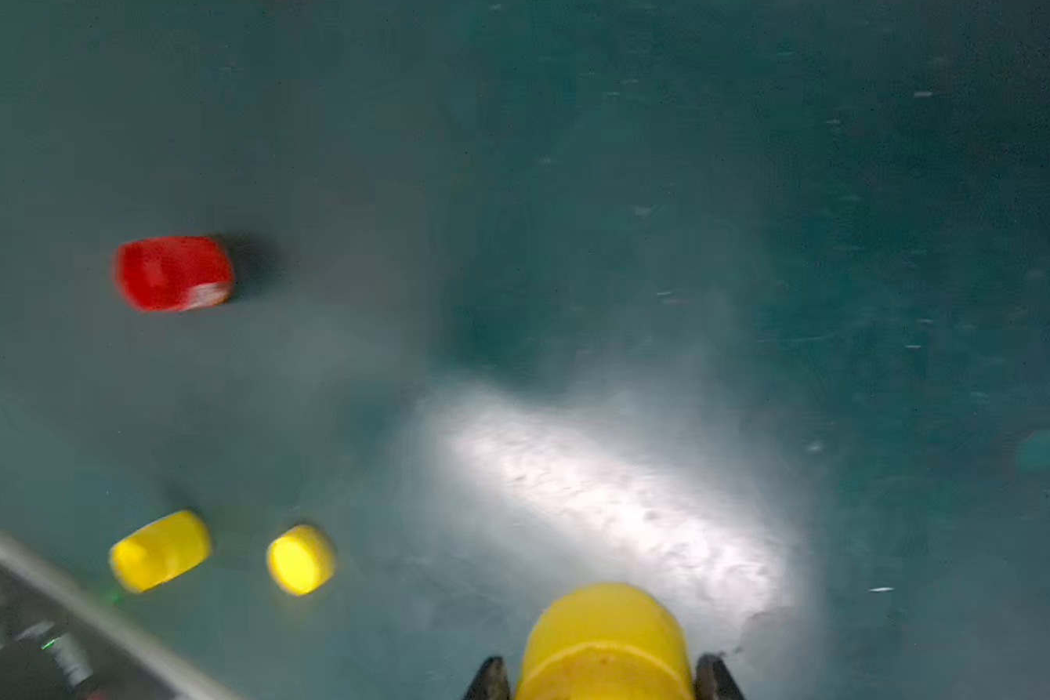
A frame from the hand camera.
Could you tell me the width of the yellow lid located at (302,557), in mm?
About 34 mm across.
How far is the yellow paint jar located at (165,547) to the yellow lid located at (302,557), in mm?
Approximately 90 mm.
